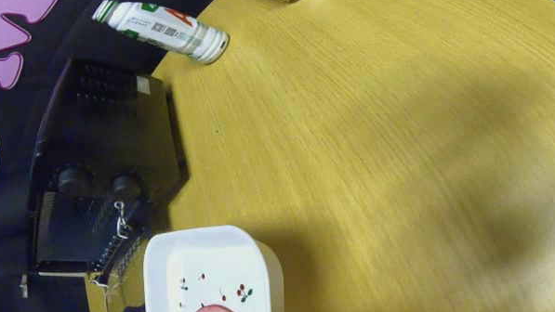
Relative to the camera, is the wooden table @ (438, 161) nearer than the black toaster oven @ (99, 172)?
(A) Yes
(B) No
A

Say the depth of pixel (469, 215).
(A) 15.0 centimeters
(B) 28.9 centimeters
A

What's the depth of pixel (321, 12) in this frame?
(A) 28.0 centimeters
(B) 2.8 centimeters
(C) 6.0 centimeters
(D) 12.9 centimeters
A

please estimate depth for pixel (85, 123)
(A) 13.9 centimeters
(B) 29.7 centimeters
B

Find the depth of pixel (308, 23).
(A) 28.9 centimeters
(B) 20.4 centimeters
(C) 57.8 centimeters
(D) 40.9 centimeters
A

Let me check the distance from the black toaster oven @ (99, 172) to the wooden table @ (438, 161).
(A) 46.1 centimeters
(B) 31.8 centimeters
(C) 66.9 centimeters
B

